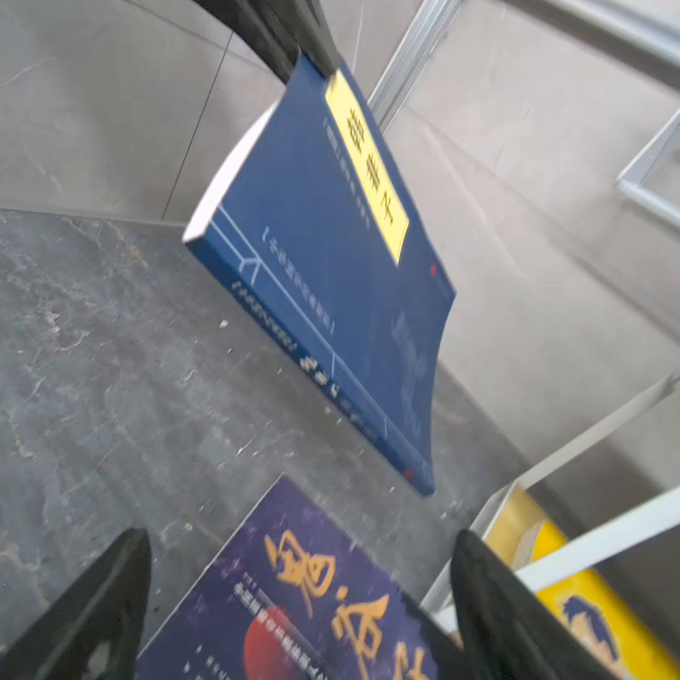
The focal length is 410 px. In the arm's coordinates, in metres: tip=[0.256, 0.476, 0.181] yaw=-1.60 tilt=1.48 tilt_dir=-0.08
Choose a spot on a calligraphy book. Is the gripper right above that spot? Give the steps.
Calligraphy book: at (313, 580)
Where the gripper would land: below the picture
Error right in the picture ≈ 0.083 m
Error up in the picture ≈ 0.072 m
Picture right, in the arm's axes = (cos(yaw), sin(yaw)) = (cos(-1.60), sin(-1.60)) = (-0.029, -1.000)
Picture up, in the arm's axes = (-sin(yaw), cos(yaw)) = (1.000, -0.029)
Move = error right × picture right + error up × picture up = 0.083 × (-0.029, -1.000) + 0.072 × (1.000, -0.029) = (0.070, -0.085) m
New position = tip + move = (0.256, 0.476) + (0.070, -0.085) = (0.326, 0.391) m
Length of the move = √(0.070² + (-0.085)²) = 0.110 m
Lined up (within 0.02 m)? 0.110 ≥ 0.02, so no
